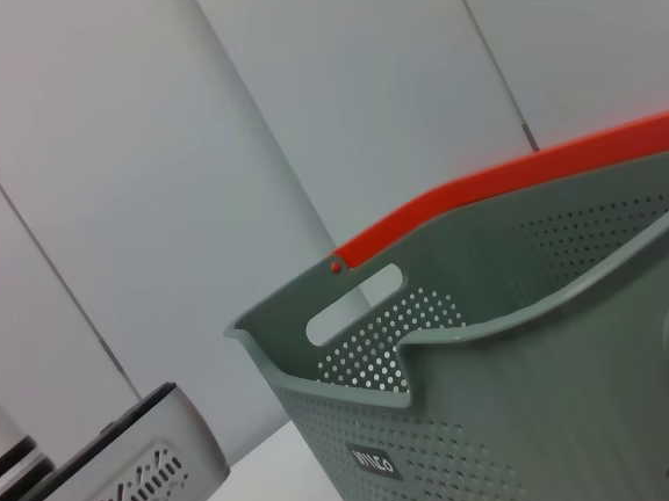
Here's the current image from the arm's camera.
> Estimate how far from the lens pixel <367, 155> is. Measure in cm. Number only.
74.2
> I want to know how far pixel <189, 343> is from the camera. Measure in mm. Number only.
849
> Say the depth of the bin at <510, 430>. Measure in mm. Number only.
298
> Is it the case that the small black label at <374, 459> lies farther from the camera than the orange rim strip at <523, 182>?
No
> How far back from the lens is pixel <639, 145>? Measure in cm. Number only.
47.5
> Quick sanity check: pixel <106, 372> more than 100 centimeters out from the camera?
No
